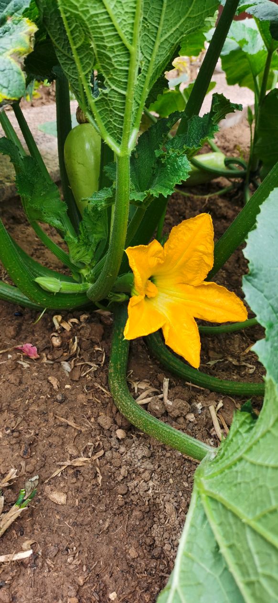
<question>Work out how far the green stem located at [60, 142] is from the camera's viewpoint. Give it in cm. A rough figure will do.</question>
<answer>90 centimetres</answer>
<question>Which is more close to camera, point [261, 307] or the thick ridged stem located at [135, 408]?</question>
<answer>Point [261, 307]</answer>
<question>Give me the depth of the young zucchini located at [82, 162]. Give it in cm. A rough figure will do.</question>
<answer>83 centimetres</answer>
